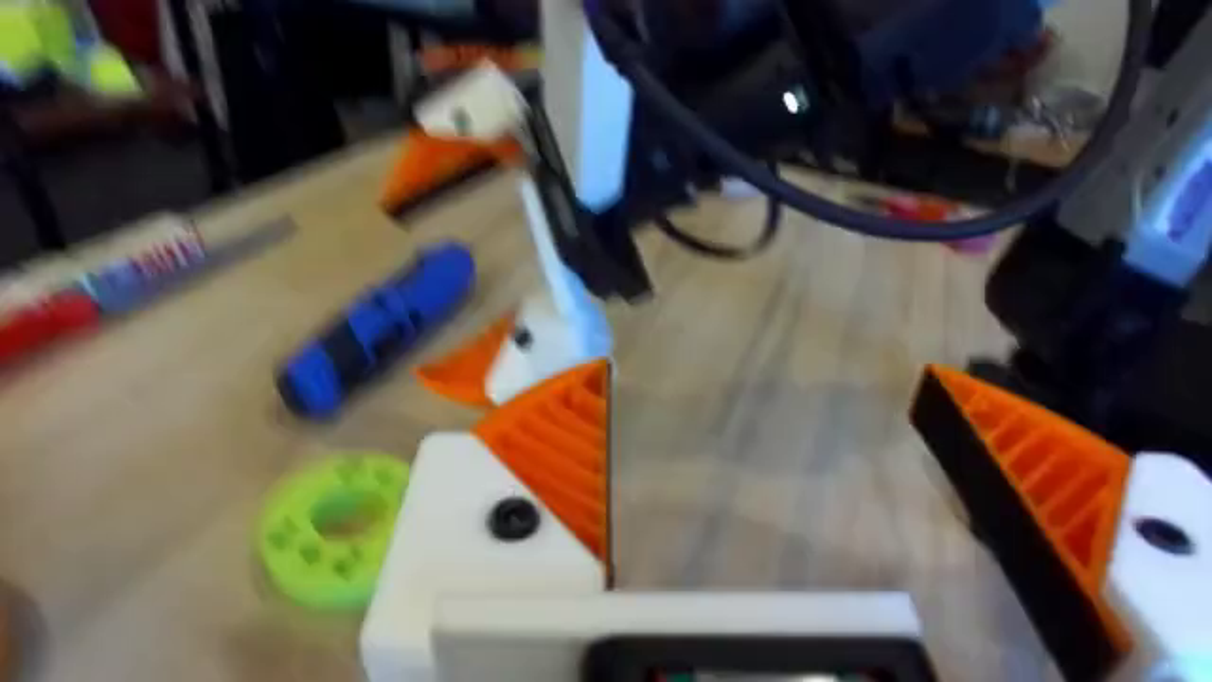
> The screwdriver width?
Roughly 4.8cm.
> Could you estimate how far the screwdriver is from the camera?
47.6cm from the camera.
